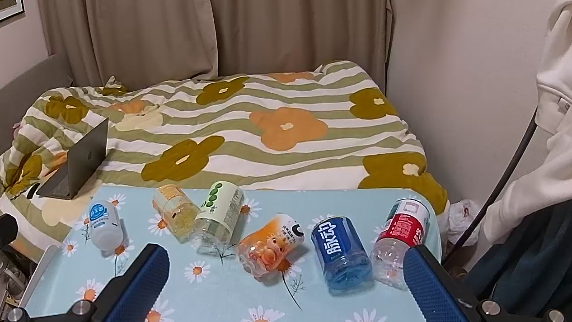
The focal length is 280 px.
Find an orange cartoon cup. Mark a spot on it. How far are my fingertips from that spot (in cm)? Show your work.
Where the fingertips would meet: pixel (286, 245), depth ≈ 12.9 cm
Orange cartoon cup: pixel (273, 243), depth ≈ 36.3 cm
Forward = object depth − fingertip depth = 36.3 − 12.9 = 23.4 cm
Right of the fingertips ≈ -1.6 cm
Down from the fingertips ≈ 6.3 cm
Total distance = √(forward² + right² + down²) = √(23.4² + (-1.6)² + 6.3²) = 24.3 cm
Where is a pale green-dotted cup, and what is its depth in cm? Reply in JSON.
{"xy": [218, 218], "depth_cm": 39.8}
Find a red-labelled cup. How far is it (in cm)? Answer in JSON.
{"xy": [401, 238], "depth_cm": 34.5}
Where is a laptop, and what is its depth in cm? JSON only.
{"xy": [78, 163], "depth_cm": 78.8}
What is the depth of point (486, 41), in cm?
60.2
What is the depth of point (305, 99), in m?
1.220
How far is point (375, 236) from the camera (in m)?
0.426
